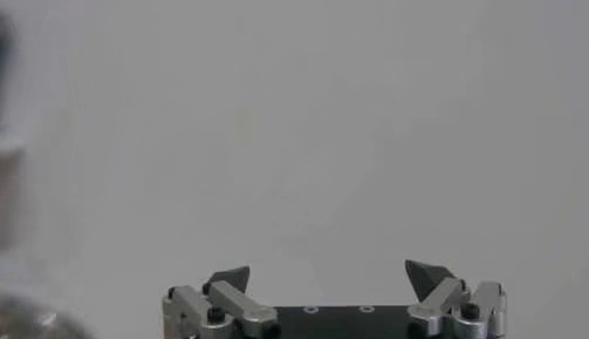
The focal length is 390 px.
Input: Work out whether the spot at pixel (514, 12) or the spot at pixel (220, 139) is the more distant one.
1) the spot at pixel (220, 139) 2) the spot at pixel (514, 12)
Output: 1) the spot at pixel (220, 139)
Input: What depth would a depth sensor at the camera report for the spot at pixel (152, 184)?
1) 0.533m 2) 1.086m 3) 2.211m 4) 4.502m
Output: 1) 0.533m
Input: Distance, the spot at pixel (121, 336) to the spot at pixel (152, 184)?
1) 0.215m 2) 0.070m 3) 0.123m 4) 0.375m
Output: 1) 0.215m
Input: Checking: how far is the spot at pixel (207, 137) from my camera right now?
1) 0.517m 2) 0.261m
Output: 1) 0.517m
